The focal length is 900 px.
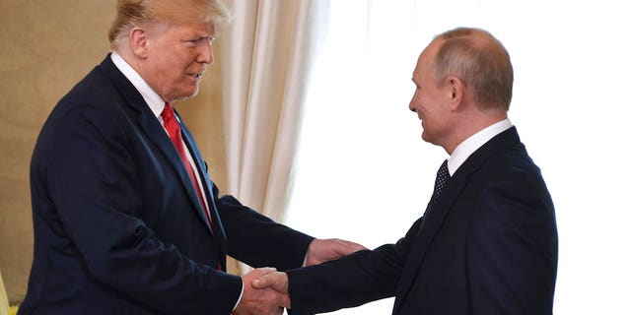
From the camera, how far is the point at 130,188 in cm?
225

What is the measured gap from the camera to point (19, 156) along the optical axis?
439 centimetres

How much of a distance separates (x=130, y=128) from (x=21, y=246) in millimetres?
2349

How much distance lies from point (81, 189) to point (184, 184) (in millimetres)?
305

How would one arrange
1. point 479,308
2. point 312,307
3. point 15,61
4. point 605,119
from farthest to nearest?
point 15,61, point 605,119, point 312,307, point 479,308

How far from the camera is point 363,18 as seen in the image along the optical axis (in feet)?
12.0

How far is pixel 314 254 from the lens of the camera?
3074 mm

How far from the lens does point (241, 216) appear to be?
3.11 metres

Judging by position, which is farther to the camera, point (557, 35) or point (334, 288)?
point (557, 35)

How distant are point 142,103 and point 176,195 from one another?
264mm

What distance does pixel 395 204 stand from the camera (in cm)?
364

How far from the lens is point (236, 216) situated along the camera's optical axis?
3104mm

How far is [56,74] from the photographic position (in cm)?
425

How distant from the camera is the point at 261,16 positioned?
3723 mm

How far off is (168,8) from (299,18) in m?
1.26

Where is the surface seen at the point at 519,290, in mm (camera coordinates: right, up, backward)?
(436, -286, -1930)

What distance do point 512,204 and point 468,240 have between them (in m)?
0.13

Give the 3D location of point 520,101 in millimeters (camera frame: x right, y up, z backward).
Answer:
(768, 209, -3383)

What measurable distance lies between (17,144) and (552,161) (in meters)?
2.56

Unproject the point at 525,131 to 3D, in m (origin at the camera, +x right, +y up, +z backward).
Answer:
(0.79, 0.10, -3.38)

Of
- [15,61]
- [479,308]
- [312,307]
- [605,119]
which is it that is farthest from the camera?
[15,61]

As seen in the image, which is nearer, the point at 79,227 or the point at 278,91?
the point at 79,227

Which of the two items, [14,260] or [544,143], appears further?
[14,260]
